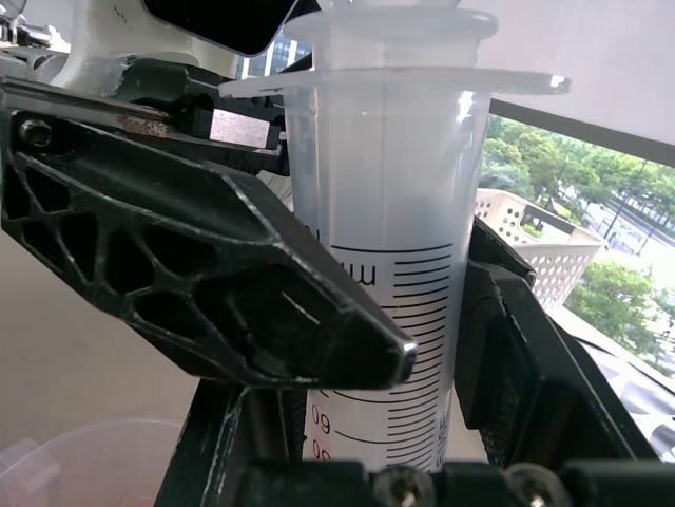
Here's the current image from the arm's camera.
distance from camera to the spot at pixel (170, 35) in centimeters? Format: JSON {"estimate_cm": 11}
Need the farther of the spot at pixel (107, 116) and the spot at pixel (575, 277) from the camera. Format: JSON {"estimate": "spot at pixel (575, 277)"}
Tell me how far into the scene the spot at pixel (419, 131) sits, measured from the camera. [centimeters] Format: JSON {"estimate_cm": 6}
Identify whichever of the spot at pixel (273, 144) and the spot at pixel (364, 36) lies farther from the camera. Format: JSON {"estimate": "spot at pixel (273, 144)"}
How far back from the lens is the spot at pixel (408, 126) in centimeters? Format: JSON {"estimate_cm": 6}
